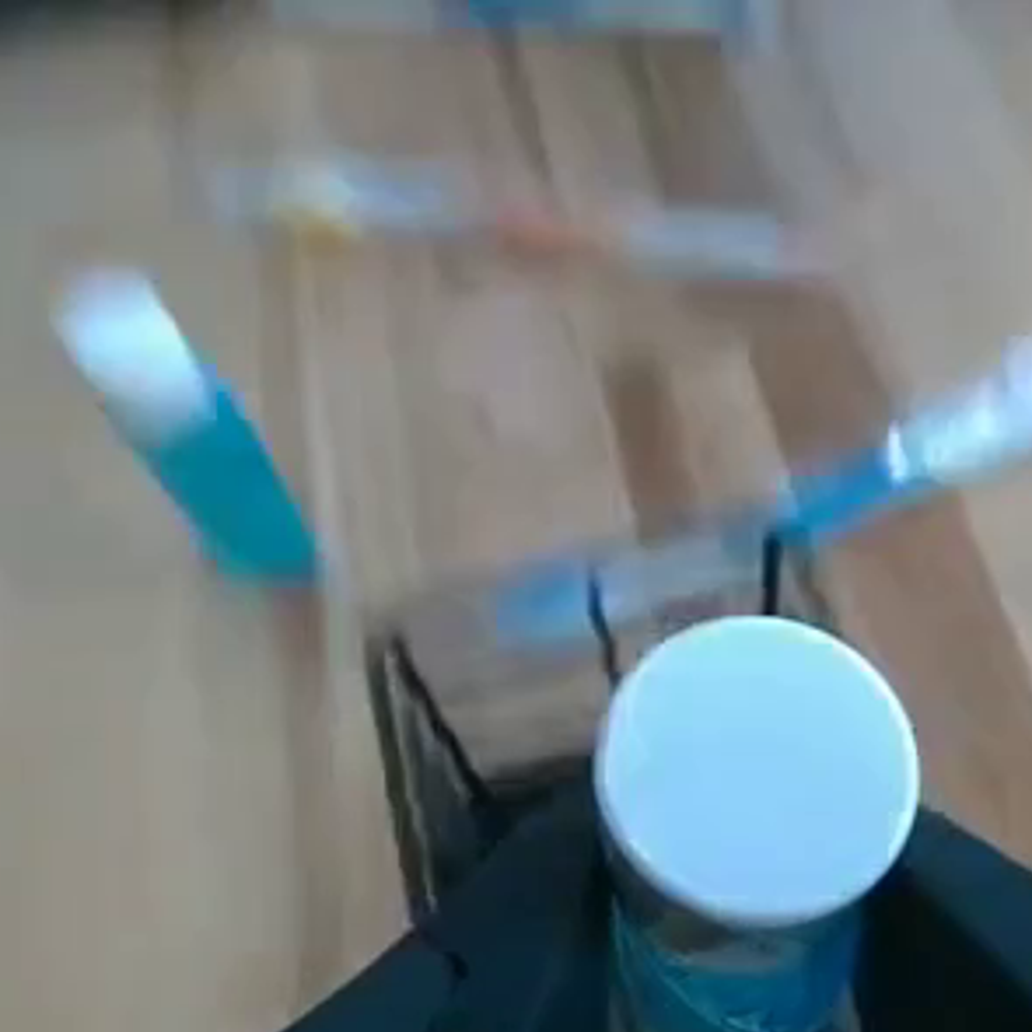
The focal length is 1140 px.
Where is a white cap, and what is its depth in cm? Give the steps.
Position in the image: (760, 750)
Edges: (643, 661), (868, 886)
Span in the image = √((868 - 643)² + (886 - 661)²) = 318 px
Physical span ≈ 2.2 cm
Depth = focal length · physical span / span in the image = 1140 · 2.2 / 318 = 7.9 cm
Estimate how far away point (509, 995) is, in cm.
6.6
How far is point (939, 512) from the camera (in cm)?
30.7
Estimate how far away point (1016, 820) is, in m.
0.267
